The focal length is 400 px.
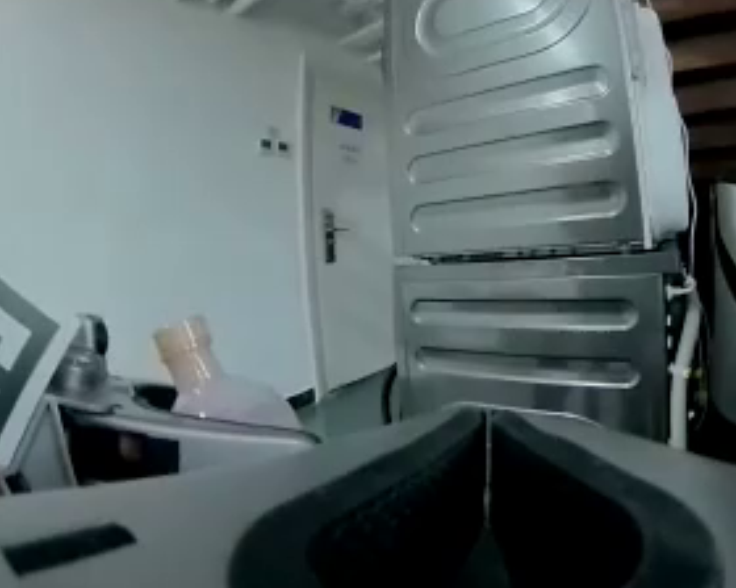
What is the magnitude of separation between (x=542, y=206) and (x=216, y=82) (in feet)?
6.564

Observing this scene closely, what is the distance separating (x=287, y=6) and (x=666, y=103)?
243.4 centimetres

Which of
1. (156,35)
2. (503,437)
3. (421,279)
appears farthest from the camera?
(156,35)

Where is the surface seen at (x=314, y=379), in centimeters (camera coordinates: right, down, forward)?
(-32.7, 51.0, 248.6)

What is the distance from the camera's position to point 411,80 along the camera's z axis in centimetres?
68.6

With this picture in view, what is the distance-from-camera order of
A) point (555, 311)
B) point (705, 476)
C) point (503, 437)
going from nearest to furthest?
point (705, 476) → point (503, 437) → point (555, 311)

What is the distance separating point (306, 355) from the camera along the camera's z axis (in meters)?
2.445

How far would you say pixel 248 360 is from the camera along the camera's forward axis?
2.211 meters

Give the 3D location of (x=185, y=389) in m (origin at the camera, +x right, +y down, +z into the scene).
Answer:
(-0.095, 0.051, 0.213)

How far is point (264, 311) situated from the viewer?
225.0cm

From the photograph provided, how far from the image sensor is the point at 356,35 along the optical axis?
7.724 ft

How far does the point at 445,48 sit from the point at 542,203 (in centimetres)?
34.7

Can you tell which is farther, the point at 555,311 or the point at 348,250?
the point at 348,250

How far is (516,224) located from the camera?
1.942 feet

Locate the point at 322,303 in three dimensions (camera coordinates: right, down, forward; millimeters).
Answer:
(-278, 57, 2495)

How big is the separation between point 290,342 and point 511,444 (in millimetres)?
2331

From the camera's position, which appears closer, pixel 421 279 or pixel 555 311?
pixel 555 311

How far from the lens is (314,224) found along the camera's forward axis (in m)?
2.422

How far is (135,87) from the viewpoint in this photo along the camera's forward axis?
168.2 cm

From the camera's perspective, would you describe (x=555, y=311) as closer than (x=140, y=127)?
Yes

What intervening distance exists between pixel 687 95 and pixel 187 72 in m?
2.522

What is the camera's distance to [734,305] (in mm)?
838

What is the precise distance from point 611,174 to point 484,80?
275 millimetres
